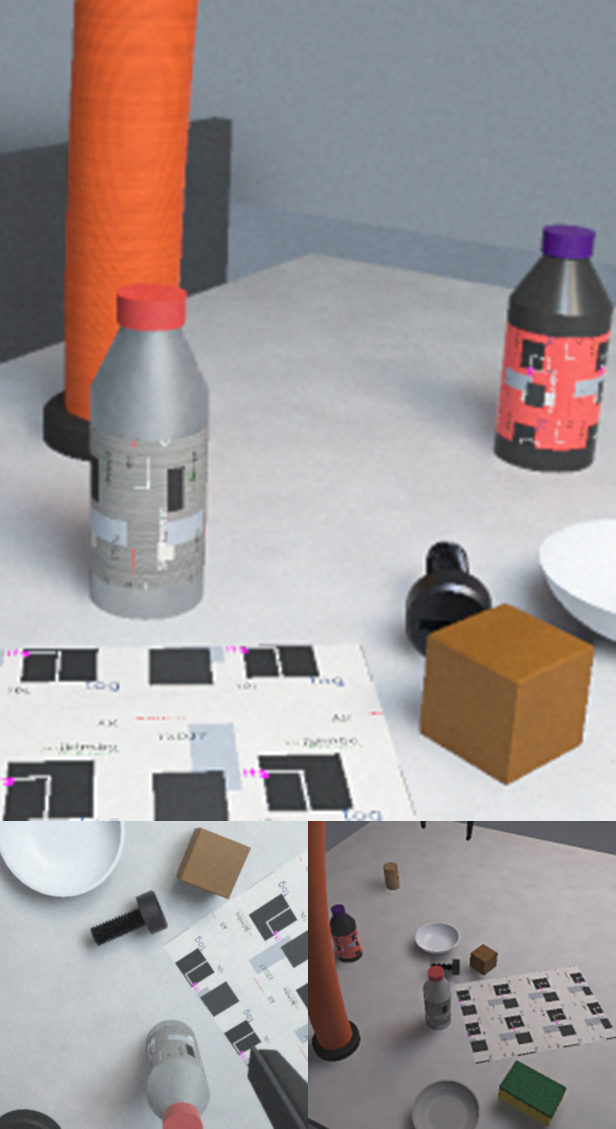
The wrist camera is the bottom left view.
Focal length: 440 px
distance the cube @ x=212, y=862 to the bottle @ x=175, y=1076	7.0 inches
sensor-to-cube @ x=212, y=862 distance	14.4 inches
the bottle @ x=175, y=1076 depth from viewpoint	13.9 inches
